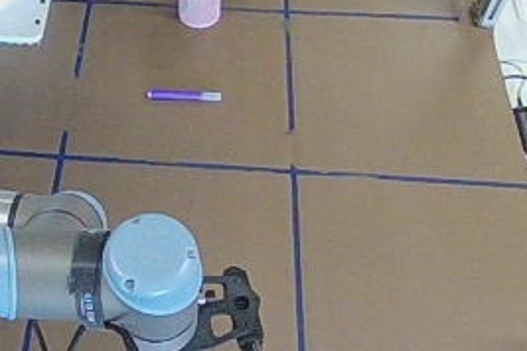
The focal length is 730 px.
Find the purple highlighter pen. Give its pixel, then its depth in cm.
(190, 95), 133.0 cm
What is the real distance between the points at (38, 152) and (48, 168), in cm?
4.1
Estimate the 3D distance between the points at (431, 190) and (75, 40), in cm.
70.9
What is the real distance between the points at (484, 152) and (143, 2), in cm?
70.6
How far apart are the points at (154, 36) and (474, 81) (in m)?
0.61
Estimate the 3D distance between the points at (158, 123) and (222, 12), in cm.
31.1
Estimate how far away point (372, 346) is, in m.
1.06
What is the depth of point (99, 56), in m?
1.40
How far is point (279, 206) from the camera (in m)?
1.20
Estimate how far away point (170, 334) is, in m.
0.63
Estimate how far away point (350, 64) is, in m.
1.39
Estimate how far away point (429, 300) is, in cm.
109.8
